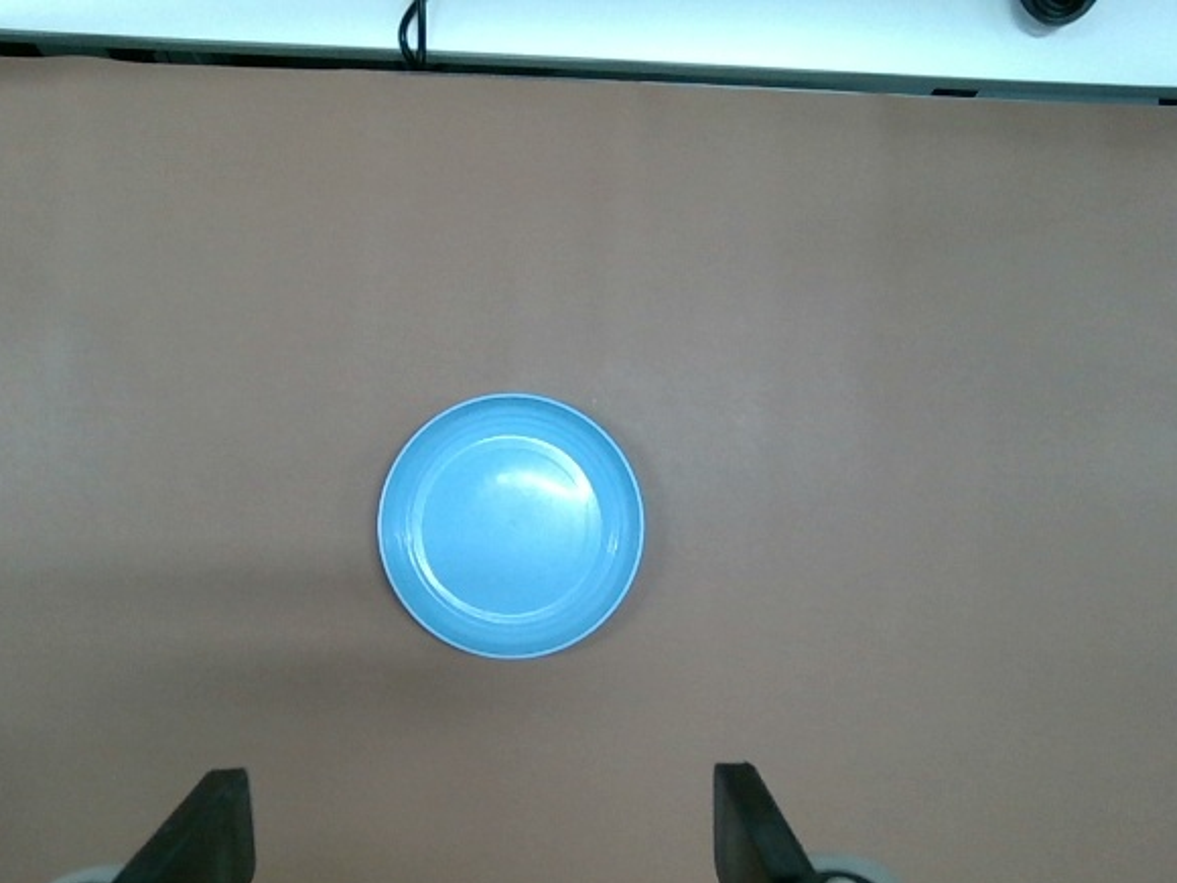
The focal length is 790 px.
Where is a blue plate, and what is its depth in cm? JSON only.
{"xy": [510, 526], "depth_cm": 60.2}
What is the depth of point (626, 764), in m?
0.605
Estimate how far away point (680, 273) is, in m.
0.610
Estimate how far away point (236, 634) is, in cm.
60.3
